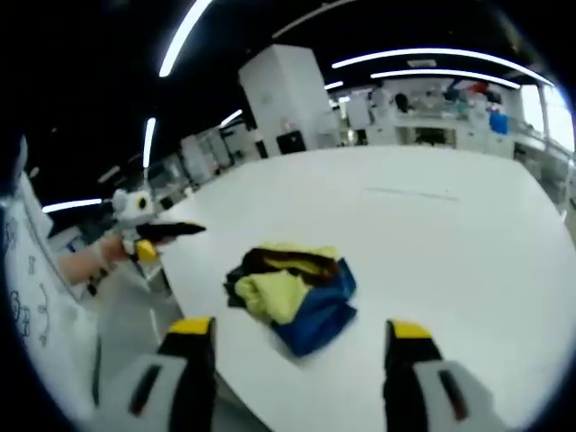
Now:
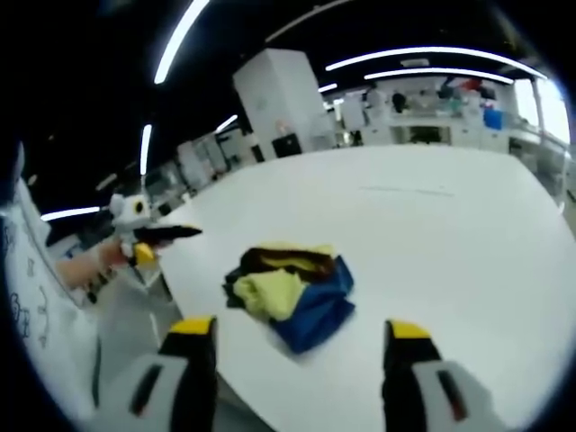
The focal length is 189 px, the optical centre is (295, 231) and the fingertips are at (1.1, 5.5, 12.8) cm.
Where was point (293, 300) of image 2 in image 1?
[295, 303]
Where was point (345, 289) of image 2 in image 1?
[347, 293]
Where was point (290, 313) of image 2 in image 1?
[291, 317]
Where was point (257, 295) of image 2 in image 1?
[259, 296]
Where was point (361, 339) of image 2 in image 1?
[362, 343]
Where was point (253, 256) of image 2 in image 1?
[255, 257]
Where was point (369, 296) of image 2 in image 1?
[371, 300]
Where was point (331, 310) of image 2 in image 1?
[333, 314]
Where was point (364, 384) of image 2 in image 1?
[365, 386]
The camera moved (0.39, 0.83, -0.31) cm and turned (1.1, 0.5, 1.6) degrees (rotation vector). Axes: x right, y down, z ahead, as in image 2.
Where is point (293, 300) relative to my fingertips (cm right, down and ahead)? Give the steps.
Same point in image 1: (295, 303)
Lens distortion: small
Corrected for the turn = (295, 303) rotated by (-1.1, -0.5, -1.6) degrees = (295, 307)
Disparity in y = 307 - 300 = 7 px, too small to triangulate
Estimated depth: about 22.1 cm
Right of the camera: about -0.3 cm
Down from the camera: about 8.4 cm
From the fingertips = (right, down, depth) - fingertips = (-0.3, 8.4, 22.1) - (1.1, 5.5, 12.8) = (-1.4, 2.9, 9.3) cm
Would closing now pinch that exact spot? no
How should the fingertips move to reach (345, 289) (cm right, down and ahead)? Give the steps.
Same point in image 1: (347, 293)
Lens distortion: small
Corrected for the turn = (347, 293) rotated by (-1.1, -0.5, -1.6) degrees = (347, 295)
Disparity in y = 295 - 289 = 6 px, too small to triangulate
Estimated depth: about 23.7 cm
Right of the camera: about 6.5 cm
Down from the camera: about 7.7 cm
From the fingertips = (right, down, depth) - fingertips = (6.5, 7.7, 23.7) - (1.1, 5.5, 12.8) = (5.4, 2.2, 10.9) cm
Would closing now pinch that exact spot? no
